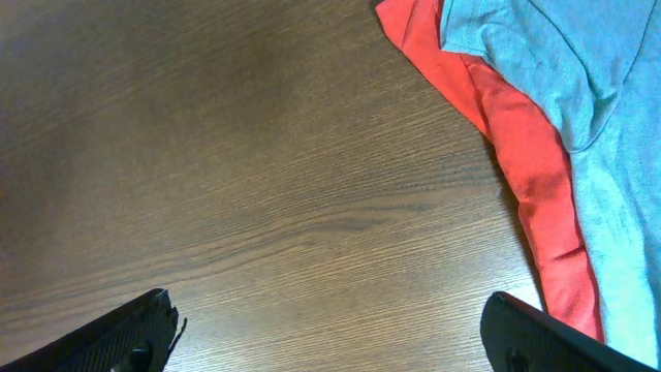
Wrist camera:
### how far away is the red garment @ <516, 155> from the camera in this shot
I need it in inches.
~8.9 inches

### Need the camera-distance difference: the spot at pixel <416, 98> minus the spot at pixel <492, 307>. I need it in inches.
~6.3 inches

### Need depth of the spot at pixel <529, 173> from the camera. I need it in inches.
~8.8 inches

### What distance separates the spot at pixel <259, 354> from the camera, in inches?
~11.5 inches

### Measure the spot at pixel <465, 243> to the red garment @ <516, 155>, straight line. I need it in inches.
~2.9 inches

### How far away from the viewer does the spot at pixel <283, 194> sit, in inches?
~10.9 inches

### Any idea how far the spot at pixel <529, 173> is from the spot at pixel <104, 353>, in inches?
~9.5 inches

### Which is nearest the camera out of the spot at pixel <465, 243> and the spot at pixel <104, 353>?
the spot at pixel <104, 353>

